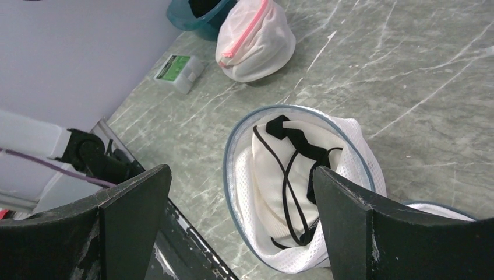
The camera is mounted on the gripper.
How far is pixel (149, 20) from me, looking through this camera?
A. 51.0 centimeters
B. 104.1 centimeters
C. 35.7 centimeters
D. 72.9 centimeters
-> D
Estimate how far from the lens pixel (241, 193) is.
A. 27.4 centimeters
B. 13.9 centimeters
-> A
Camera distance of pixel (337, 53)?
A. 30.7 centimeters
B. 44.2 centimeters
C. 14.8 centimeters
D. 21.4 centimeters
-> B
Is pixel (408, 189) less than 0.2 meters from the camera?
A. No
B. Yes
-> A
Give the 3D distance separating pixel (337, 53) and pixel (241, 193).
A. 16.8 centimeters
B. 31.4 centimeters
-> B
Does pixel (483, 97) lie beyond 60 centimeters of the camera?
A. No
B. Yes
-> A
